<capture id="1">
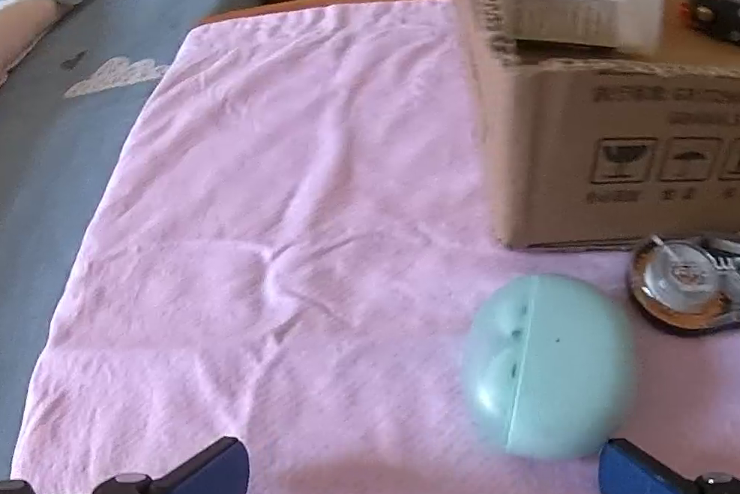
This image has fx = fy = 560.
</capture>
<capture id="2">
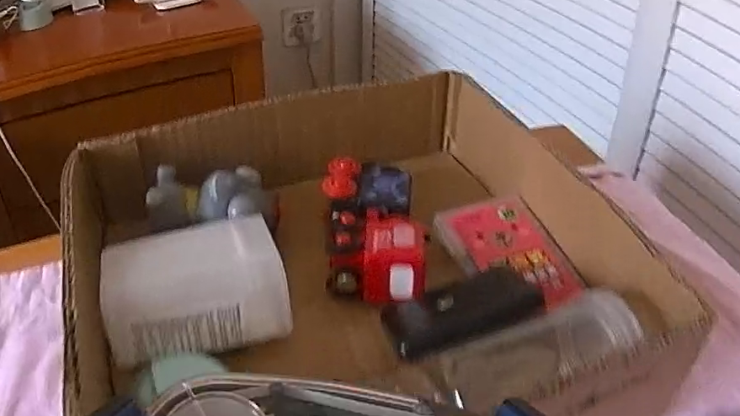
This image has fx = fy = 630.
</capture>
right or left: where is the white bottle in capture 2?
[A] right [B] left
[B] left
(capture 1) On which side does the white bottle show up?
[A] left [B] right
[B] right
